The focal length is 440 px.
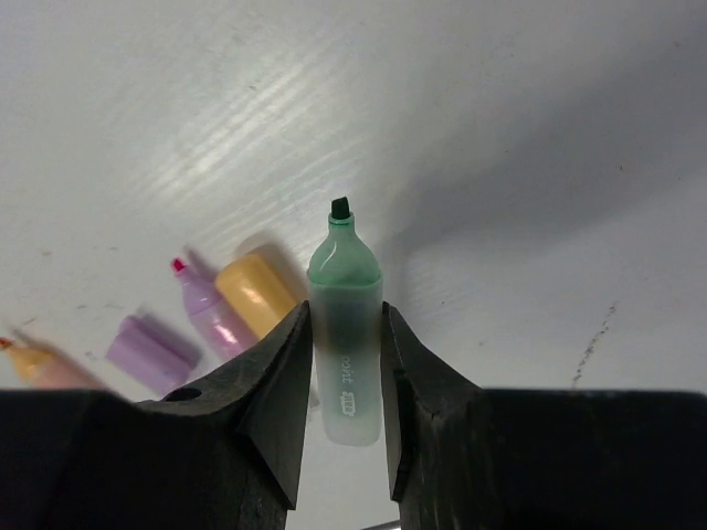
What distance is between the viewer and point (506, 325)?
186mm

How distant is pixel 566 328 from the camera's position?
0.597 feet

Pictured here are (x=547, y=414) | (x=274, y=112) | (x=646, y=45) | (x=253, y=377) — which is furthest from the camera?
(x=274, y=112)

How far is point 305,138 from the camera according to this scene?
16.6 cm

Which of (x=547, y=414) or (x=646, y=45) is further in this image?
(x=646, y=45)

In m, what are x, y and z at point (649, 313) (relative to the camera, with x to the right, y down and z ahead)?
(0.115, 0.020, 0.173)

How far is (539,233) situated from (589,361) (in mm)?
66

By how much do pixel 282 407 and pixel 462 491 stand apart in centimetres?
5.6

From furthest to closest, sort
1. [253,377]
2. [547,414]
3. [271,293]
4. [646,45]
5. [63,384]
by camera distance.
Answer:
[63,384] → [271,293] → [646,45] → [253,377] → [547,414]

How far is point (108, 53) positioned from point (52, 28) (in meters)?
0.023

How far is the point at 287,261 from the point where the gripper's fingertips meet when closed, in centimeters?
5.3

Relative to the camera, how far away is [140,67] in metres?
0.165

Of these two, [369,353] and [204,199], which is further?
[204,199]

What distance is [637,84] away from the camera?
5.49 inches

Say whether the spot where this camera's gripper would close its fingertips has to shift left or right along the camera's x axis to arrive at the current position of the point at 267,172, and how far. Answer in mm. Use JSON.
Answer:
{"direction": "left", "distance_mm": 33}

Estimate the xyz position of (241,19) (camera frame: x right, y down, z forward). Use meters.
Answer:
(-0.043, -0.086, 0.151)

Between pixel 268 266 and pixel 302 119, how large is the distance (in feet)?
0.207

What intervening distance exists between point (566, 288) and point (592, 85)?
76 mm

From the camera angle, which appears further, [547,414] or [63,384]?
[63,384]

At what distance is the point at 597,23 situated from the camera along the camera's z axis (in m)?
0.134

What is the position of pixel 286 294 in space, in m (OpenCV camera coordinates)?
(-0.033, 0.014, 0.189)

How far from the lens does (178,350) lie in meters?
0.224

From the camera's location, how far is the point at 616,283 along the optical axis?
0.557ft

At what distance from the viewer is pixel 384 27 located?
145 millimetres

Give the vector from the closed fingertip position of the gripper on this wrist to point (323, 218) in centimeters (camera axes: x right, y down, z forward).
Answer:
(-1.1, -3.7, 3.0)

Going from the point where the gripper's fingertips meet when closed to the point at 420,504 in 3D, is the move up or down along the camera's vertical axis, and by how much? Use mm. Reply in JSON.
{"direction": "down", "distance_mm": 18}

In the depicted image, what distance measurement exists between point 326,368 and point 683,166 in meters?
0.141
